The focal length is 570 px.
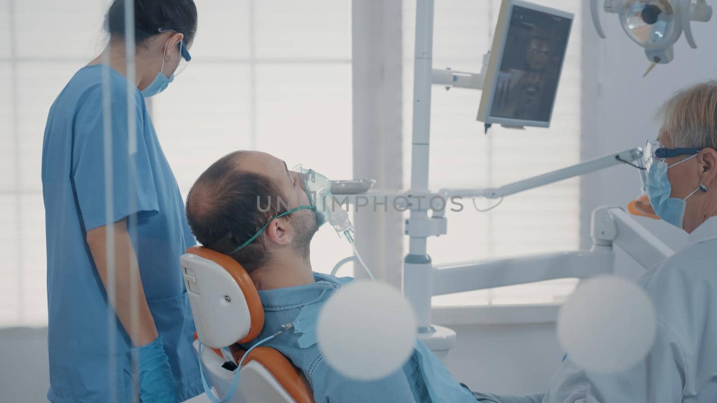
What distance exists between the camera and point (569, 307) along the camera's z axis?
8.11 ft

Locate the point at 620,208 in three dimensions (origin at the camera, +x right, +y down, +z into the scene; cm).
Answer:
(91, 3, 197)

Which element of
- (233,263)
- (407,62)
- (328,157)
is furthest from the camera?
(407,62)

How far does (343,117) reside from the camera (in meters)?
1.85

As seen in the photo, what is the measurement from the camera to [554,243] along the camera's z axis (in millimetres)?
2527

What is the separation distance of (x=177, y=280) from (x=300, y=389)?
0.44 metres

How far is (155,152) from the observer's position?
1149mm

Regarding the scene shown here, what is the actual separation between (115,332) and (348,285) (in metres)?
0.46

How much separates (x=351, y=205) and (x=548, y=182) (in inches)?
32.0

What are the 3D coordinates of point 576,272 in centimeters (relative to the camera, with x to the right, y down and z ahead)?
(74, 24, 192)

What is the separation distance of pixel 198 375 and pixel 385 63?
145 centimetres

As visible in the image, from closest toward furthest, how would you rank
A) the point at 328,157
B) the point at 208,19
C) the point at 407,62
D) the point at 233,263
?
1. the point at 233,263
2. the point at 208,19
3. the point at 328,157
4. the point at 407,62

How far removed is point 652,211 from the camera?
1.74m

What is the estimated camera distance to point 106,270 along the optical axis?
105 centimetres

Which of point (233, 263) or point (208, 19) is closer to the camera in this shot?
point (233, 263)

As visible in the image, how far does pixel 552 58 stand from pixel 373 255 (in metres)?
1.03

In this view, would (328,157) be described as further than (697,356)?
Yes

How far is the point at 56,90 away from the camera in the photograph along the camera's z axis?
1.06m

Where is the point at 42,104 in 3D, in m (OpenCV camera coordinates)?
(-0.59, -0.18, 1.06)

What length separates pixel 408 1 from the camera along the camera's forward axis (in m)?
2.29

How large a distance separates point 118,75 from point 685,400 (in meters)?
1.20

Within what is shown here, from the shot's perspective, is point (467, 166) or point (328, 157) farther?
point (467, 166)

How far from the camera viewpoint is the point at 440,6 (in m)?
2.37
